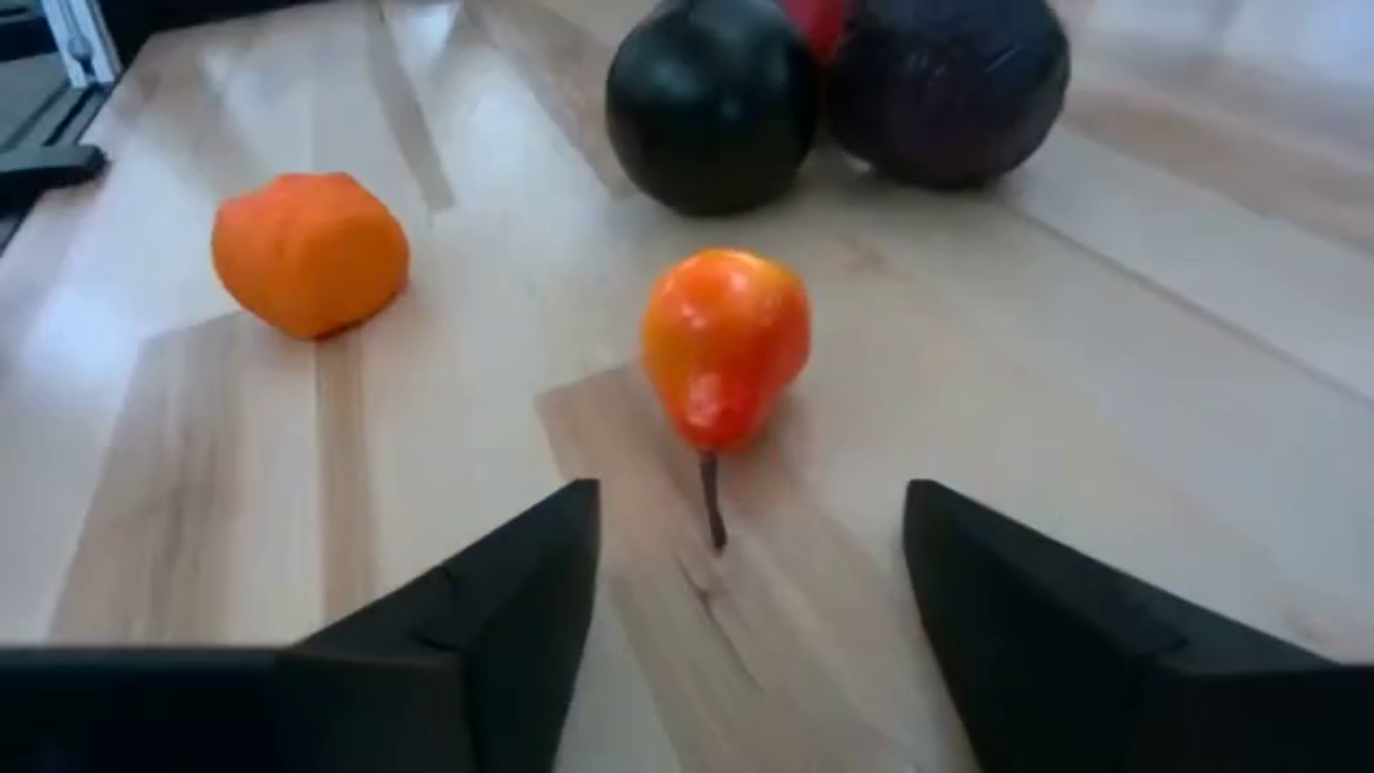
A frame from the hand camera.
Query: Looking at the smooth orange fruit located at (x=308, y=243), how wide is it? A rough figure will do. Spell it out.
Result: Four centimetres
